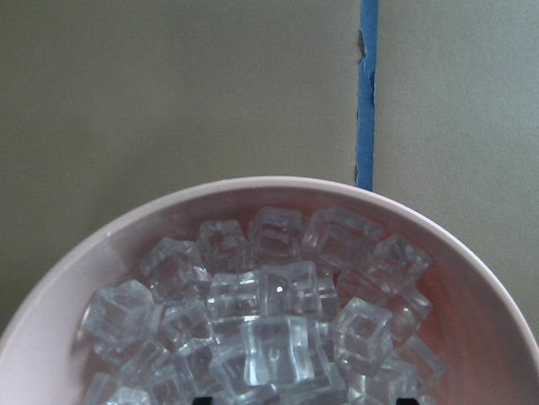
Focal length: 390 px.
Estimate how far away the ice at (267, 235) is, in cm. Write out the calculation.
True span ≈ 2.4 cm
Opposite edges: (248, 235), (301, 235)
Apparent span = 301 - 248 = 53 px
Depth = focal length * true span / apparent span = 390 * 2.4 / 53 = 17.7 cm
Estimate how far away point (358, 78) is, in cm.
22.5
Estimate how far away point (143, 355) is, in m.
0.176
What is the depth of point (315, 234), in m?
0.168
